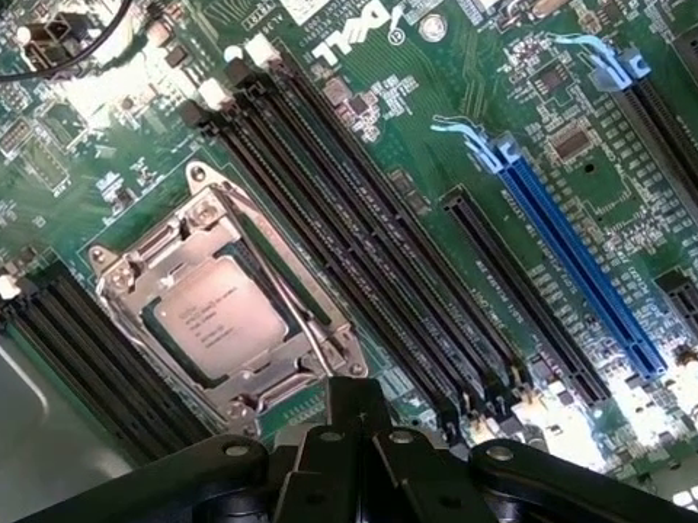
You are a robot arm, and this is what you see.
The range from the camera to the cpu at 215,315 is 21.5cm.
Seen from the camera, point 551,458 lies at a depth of 10.5cm.
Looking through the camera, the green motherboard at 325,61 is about 18.6cm away.
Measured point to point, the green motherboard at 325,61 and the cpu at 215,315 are 10.1cm apart.
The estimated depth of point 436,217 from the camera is 20.1cm.
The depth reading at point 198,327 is 21.8cm.
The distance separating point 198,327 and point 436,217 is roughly 9.9cm.
